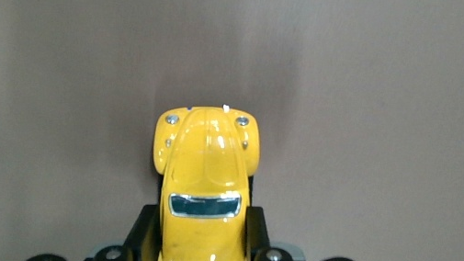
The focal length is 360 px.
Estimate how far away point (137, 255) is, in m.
0.122
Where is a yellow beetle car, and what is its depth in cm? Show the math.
Position in the image: (206, 146)
Edge pixels: (160, 210), (245, 210)
Apparent size = 245 - 160 = 85 px
Physical size ≈ 3.4 cm
Depth = focal length · physical size / apparent size = 360 · 3.4 / 85 = 14.4 cm
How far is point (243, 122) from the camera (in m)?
0.155
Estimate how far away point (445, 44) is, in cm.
17.9
